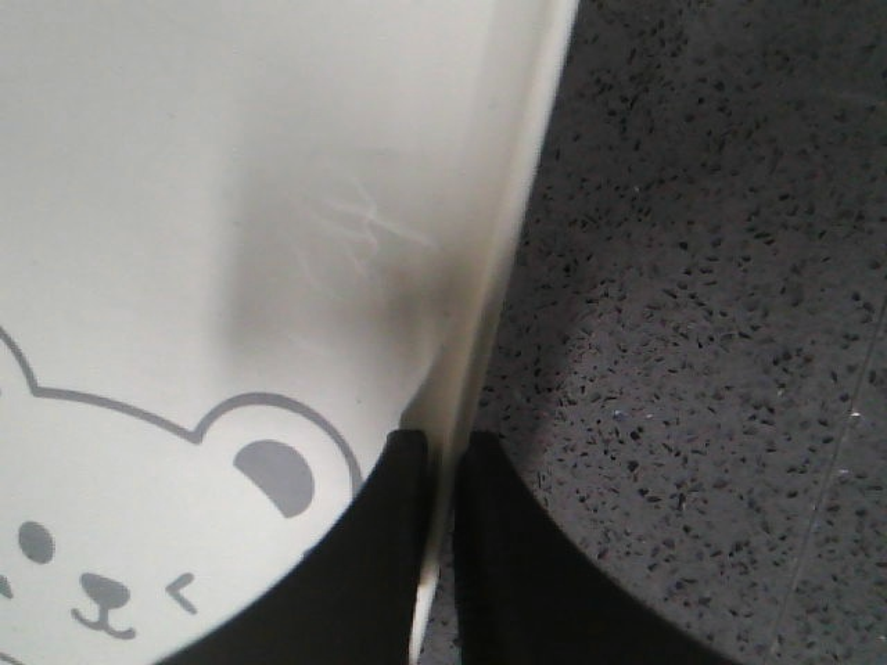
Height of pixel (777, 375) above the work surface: 0.0 inches
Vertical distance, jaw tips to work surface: 2.8 inches
